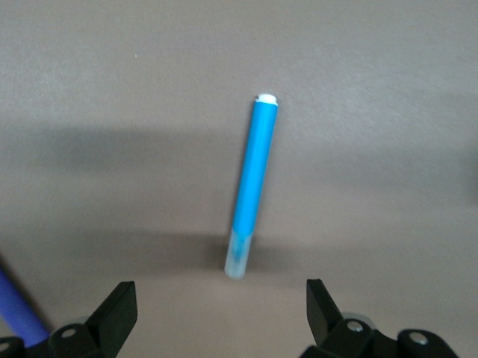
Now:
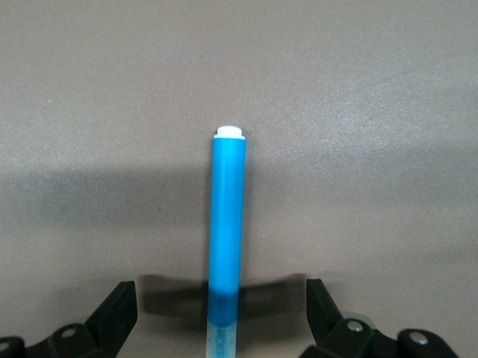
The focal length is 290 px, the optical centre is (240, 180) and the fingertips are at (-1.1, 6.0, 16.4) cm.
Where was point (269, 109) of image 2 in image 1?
[297, 86]
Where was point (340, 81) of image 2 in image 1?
[351, 73]
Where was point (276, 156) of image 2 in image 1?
[297, 122]
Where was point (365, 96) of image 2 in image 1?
[366, 86]
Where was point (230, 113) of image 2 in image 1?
[268, 85]
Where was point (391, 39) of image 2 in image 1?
[391, 45]
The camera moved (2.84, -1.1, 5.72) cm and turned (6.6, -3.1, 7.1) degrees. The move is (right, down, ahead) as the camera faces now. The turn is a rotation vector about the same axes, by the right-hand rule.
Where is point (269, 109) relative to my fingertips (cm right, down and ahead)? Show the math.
Match in image 1: (297, 86)
Lens distortion: small
Without the rotation = (297, 86) rotated by (-6.6, 3.1, -7.1) degrees = (302, 114)
Shift in x = 302 − 269 = 33 px
Pixels from centre = 302 − 240 = 62 px
Depth = (focal length × move right − pixels from centre × move ahead) / shift = (290 × 2.84 − 62 × 5.72) / 33 = (823.6 − 354.64) / 33 = 468.96 / 33 = 14.2 cm
Right of the camera = (x − centre x) × depth / focal length = (269 − 240) × 14.2 / 290 = 1.4 cm
Down from the camera = (y − centre y) × depth / focal length = (109 − 180) × 14.2 / 290 = -3.5 cm
Offset = (right, down, depth) − fingertips = (1.4, -3.5, 14.2) − (-1.1, 6.0, 16.4) = (2.5, -9.5, -2.2) cm
Would the fingertips close on that exact spot? no
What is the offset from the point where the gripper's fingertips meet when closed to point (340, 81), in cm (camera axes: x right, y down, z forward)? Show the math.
Match in image 1: (351, 73)
Lens distortion: small
Without the rotation = (351, 73) rotated by (-6.6, 3.1, -7.1) degrees = (353, 94)
Shift in x = 353 − 340 = 13 px
Pixels from centre = 353 − 240 = 113 px
Depth = (focal length × move right − pixels from centre × move ahead) / shift = (290 × 2.84 − 113 × 5.72) / 13 = (823.6 − 646.36) / 13 = 177.24 / 13 = 13.6 cm
Right of the camera = (x − centre x) × depth / focal length = (340 − 240) × 13.6 / 290 = 4.7 cm
Down from the camera = (y − centre y) × depth / focal length = (81 − 180) × 13.6 / 290 = -4.6 cm
Offset = (right, down, depth) − fingertips = (4.7, -4.6, 13.6) − (-1.1, 6.0, 16.4) = (5.8, -10.6, -2.8) cm
Would the fingertips close on that exact spot? no
